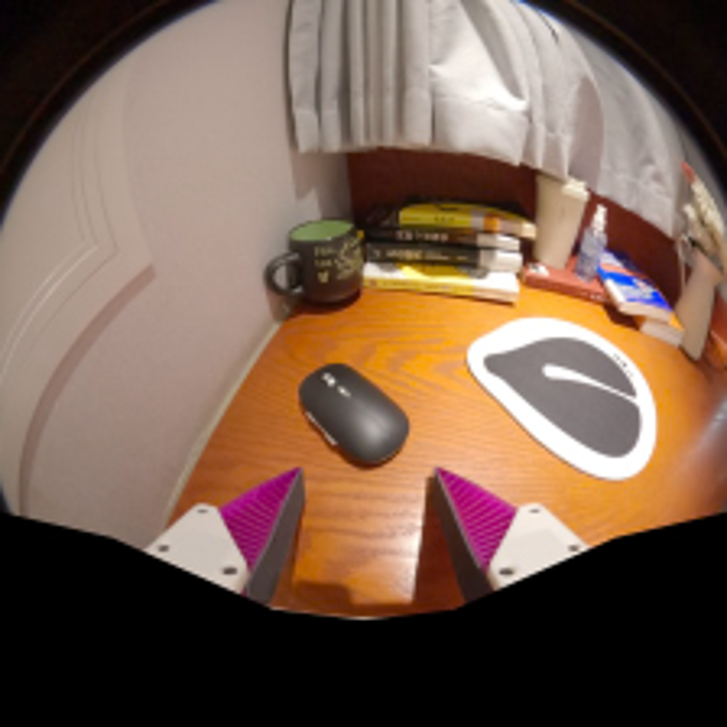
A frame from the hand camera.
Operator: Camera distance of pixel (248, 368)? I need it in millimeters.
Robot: 297
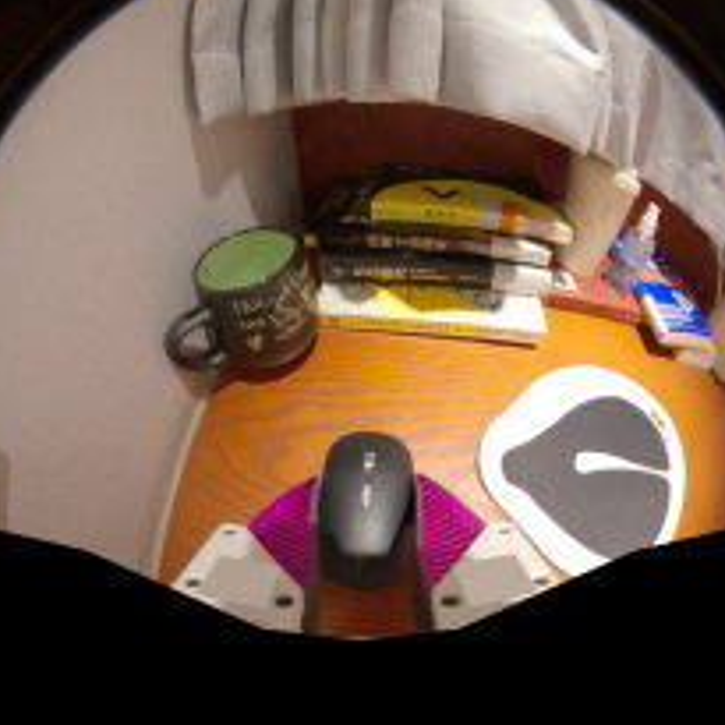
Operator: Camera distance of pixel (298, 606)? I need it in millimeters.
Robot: 61
